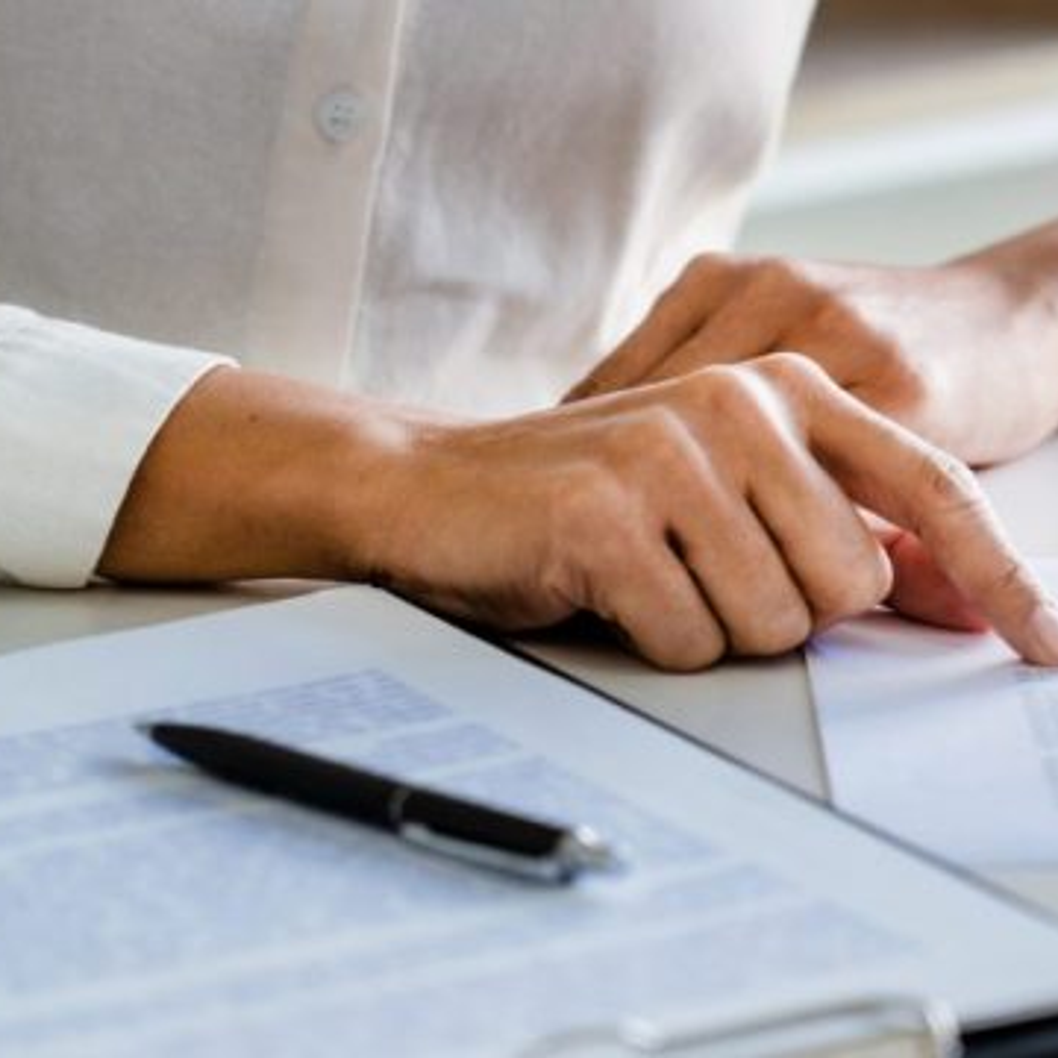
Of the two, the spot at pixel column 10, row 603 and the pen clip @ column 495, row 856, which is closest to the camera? the pen clip @ column 495, row 856
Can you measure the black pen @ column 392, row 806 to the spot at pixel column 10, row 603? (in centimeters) 27.7 centimetres
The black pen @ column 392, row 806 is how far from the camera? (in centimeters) 98.5 centimetres
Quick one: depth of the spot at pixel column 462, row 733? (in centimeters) 107.2 centimetres
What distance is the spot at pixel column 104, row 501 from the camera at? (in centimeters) 122.3 centimetres
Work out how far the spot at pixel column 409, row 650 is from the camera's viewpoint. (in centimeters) 114.5 centimetres
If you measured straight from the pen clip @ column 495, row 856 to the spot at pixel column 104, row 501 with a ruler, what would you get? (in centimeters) 30.5 centimetres
